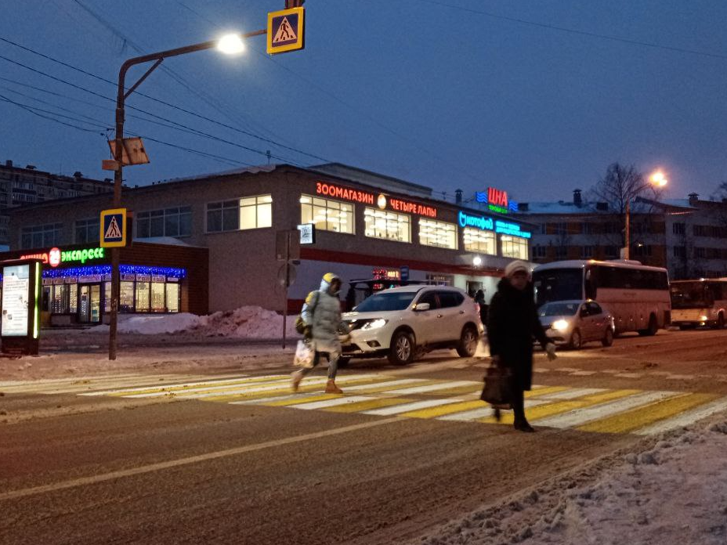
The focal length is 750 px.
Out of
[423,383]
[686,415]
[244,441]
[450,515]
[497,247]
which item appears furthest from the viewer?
[497,247]

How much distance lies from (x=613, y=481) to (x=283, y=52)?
10.8 meters

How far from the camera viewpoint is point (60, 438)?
26.6 feet

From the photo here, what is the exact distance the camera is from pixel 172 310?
45.3 meters

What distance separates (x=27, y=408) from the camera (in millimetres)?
10670

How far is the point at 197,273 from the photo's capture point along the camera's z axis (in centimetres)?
4522

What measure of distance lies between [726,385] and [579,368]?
4.18 m

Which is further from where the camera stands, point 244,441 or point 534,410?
point 534,410

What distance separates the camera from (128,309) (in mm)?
43664

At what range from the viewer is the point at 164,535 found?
15.2 ft

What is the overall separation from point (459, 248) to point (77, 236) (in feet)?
90.9

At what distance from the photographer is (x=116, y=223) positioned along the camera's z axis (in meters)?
18.4

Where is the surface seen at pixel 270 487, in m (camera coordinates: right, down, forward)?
(-0.71, 1.66, 5.83)

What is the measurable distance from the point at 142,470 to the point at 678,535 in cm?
439

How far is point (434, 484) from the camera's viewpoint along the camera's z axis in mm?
5910

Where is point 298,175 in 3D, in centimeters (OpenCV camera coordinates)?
(-372, -555, 4330)

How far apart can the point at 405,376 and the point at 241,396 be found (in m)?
4.24

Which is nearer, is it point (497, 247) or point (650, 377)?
point (650, 377)

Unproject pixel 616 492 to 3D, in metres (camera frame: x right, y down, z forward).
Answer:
(1.68, 1.46, 4.88)

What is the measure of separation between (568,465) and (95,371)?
1361 centimetres

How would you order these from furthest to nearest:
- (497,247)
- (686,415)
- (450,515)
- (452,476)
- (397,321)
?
(497,247), (397,321), (686,415), (452,476), (450,515)

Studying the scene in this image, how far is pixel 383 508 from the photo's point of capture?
5213mm

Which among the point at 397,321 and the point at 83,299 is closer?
the point at 397,321
